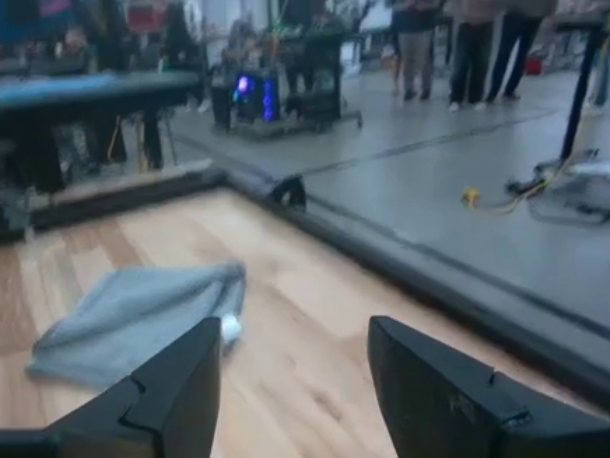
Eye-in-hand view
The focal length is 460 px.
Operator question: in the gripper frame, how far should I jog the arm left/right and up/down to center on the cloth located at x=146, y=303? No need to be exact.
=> Shift 11 cm to the left and 13 cm down.
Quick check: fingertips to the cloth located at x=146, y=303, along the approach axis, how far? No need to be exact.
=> About 28 cm, forward only.
